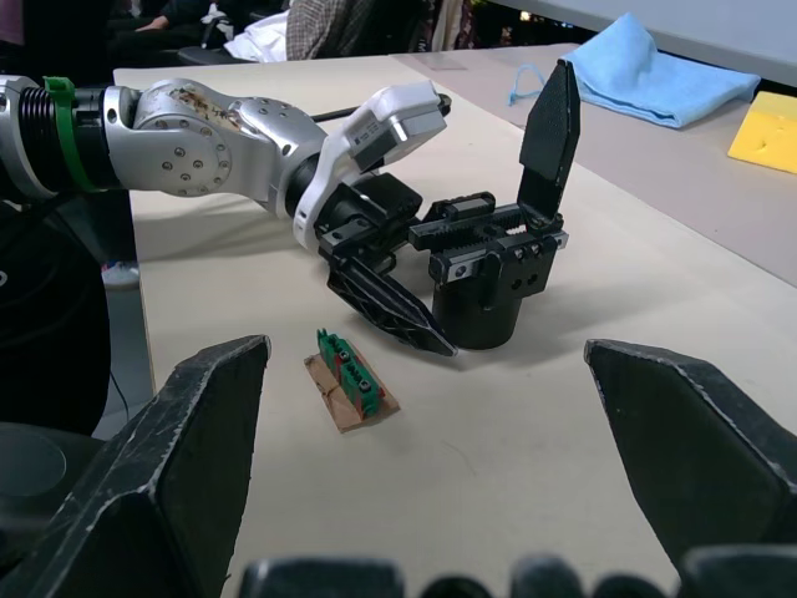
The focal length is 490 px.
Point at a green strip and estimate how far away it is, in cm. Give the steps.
Location: (62, 90)
Edge pixels: (57, 77), (87, 191)
Apparent size = √((87 − 57)² + (191 − 77)²) = 118 px
Real size ≈ 6.0 cm
Distance from the camera = focal length × real size ÷ apparent size = 490 × 6.0 ÷ 118 = 24.9 cm
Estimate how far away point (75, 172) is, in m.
0.27
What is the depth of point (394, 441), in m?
0.21
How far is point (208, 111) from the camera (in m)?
0.27
